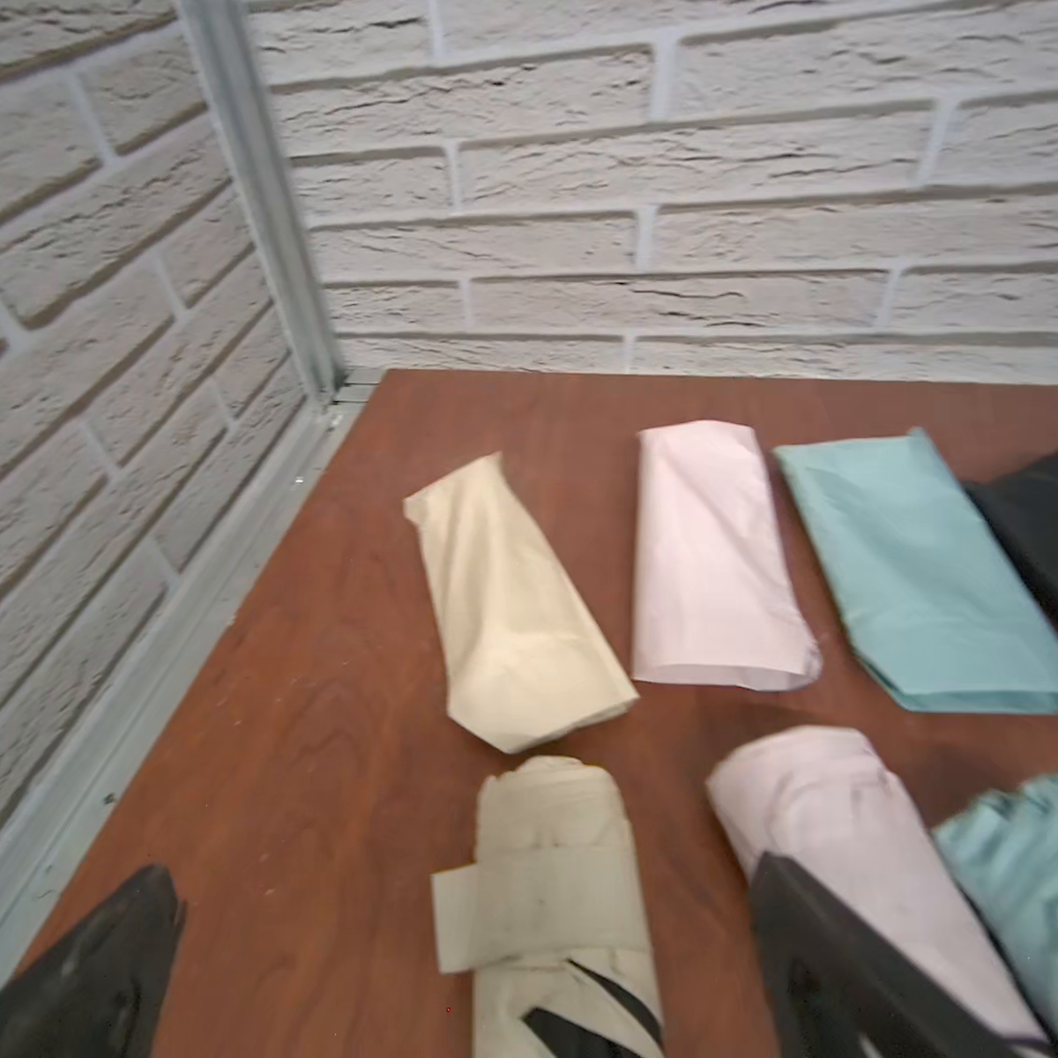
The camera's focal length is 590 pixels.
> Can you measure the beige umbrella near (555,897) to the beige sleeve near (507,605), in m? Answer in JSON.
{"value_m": 0.134}
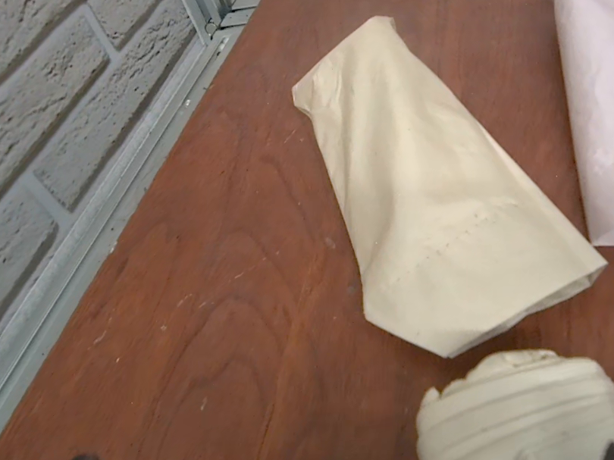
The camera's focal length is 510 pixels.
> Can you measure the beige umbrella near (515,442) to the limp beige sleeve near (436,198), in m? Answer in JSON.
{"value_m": 0.096}
